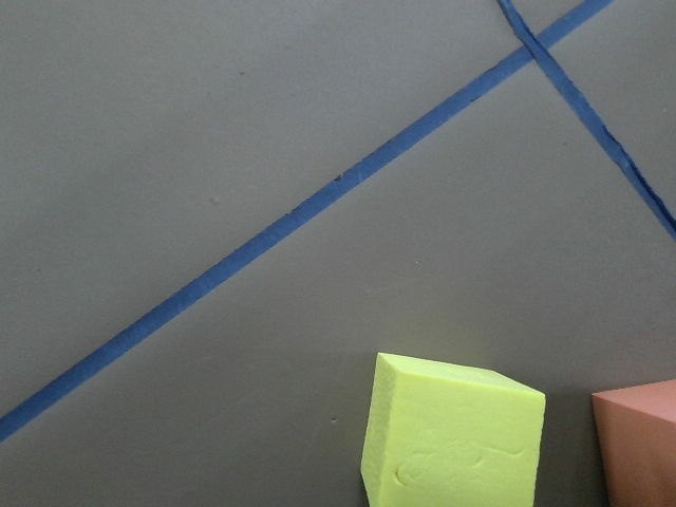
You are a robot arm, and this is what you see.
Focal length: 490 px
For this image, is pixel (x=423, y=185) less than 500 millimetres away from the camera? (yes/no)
yes
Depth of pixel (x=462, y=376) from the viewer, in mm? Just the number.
211
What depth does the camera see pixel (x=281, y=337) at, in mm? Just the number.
254
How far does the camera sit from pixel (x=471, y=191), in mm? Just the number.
265
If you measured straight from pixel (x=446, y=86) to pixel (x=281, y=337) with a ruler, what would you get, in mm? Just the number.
162
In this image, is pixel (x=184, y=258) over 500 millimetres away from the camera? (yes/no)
no
